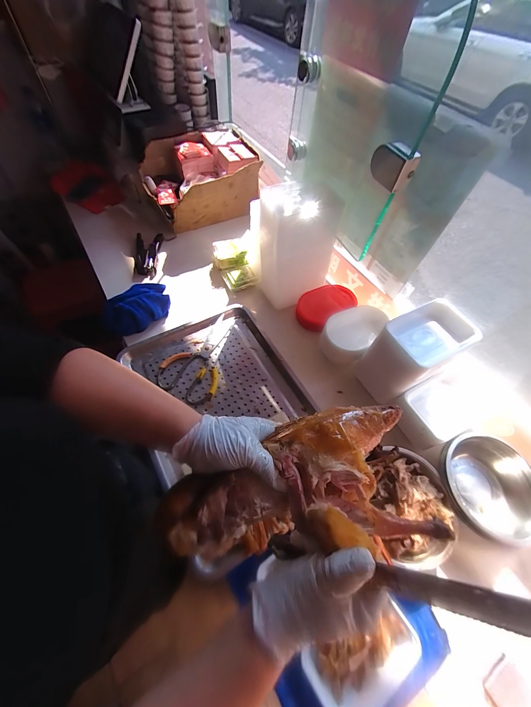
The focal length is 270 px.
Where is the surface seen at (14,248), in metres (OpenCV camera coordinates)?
(-1.199, -0.501, 1.290)

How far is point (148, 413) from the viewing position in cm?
30.5

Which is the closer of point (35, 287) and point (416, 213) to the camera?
point (416, 213)

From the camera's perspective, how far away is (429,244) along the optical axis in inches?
21.81

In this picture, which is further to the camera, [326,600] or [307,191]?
[307,191]

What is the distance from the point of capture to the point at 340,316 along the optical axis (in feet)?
2.394

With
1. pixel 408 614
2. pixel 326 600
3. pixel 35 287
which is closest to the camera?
pixel 326 600

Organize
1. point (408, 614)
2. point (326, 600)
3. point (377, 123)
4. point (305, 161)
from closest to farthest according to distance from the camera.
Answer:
1. point (326, 600)
2. point (408, 614)
3. point (377, 123)
4. point (305, 161)

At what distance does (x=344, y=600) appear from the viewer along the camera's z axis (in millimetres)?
221

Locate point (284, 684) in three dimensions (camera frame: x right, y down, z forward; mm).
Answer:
(28, 495, 403)

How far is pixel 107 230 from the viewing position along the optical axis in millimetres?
1018

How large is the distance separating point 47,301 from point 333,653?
5.818 feet

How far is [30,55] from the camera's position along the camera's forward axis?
1.060m

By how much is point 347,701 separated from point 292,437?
44.0 cm

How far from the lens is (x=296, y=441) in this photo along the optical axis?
0.286m

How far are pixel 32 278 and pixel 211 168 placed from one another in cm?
118.7

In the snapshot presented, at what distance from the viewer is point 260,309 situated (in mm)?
792

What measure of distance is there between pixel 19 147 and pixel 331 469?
1568 millimetres

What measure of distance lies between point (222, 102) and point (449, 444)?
135.5cm

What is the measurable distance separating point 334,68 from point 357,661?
3.410ft

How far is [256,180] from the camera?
0.943m

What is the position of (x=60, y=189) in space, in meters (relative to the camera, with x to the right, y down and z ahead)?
(-0.885, -0.711, 1.166)

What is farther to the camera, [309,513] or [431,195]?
[431,195]
